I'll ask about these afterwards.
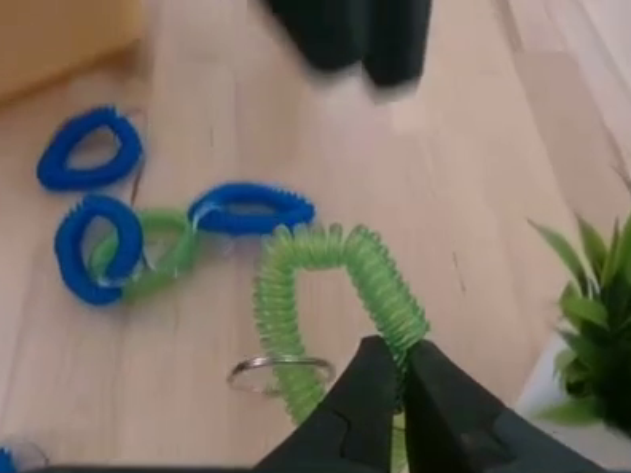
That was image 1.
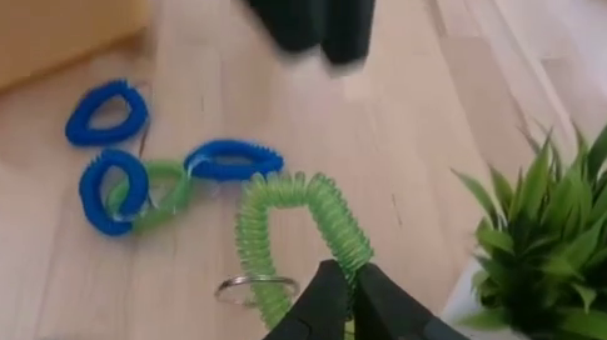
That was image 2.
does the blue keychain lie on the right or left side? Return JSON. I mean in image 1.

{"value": "left"}

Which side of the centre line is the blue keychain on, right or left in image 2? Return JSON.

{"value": "left"}

